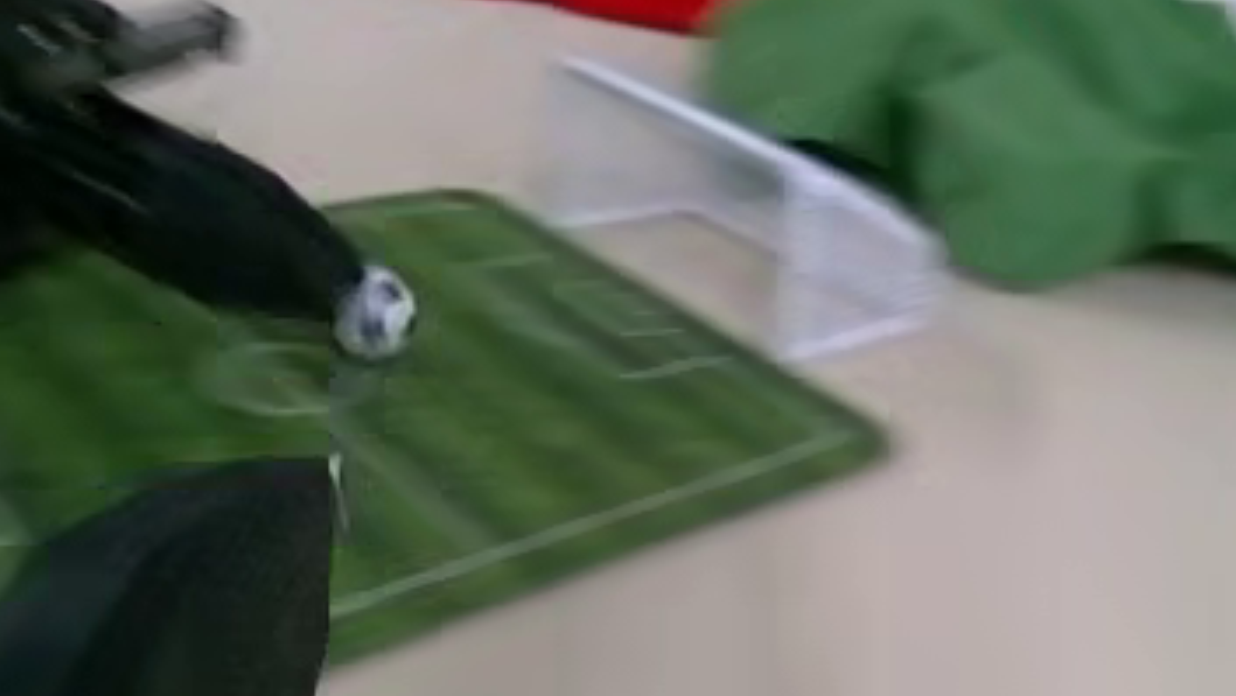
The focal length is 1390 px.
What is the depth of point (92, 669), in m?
0.065
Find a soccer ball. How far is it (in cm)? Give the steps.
Pixel: (372, 316)
Edges: (357, 353), (396, 275)
Size in the image = √((396 − 357)² + (353 − 275)²) = 87 px
Actual size ≈ 2.0 cm
Depth = focal length × actual size ÷ size in the image = 1390 × 2.0 ÷ 87 = 32.0 cm
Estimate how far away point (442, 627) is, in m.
0.256
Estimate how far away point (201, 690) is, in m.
0.075
